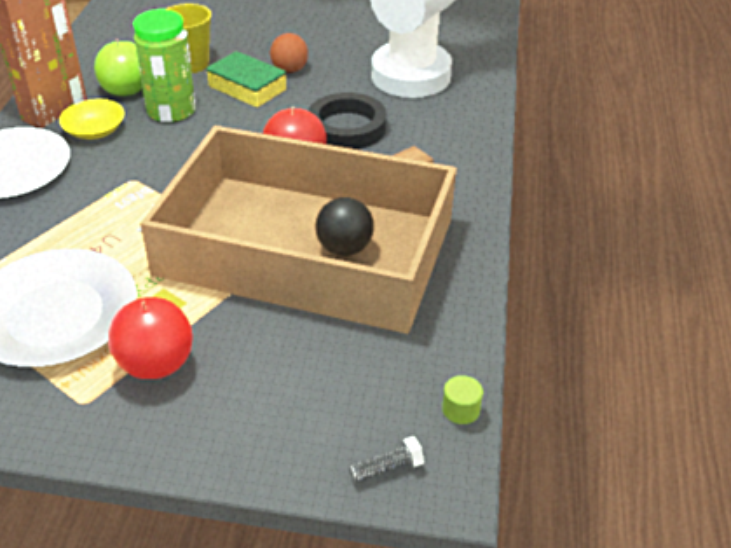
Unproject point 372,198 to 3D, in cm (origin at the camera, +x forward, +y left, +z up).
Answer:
(107.8, -0.8, 9.1)

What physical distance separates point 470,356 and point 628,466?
763mm

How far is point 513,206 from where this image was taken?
2.08 meters

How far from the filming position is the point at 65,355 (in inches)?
34.56

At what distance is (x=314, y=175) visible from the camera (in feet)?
3.54

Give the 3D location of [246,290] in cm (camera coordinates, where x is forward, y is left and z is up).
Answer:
(96.0, 12.9, -1.8)

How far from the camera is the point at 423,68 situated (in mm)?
1271

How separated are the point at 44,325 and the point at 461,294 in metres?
0.45

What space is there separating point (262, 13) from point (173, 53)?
0.36 m

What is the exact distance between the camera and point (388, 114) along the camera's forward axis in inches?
49.11

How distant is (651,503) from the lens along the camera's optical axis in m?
1.49

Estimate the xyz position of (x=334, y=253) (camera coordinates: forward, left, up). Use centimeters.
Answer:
(99.7, 3.5, 2.2)

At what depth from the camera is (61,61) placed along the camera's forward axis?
1198 mm

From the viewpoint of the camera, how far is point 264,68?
1.28 m

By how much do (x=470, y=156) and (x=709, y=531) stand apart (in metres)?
0.75

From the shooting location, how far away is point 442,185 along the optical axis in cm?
103.7
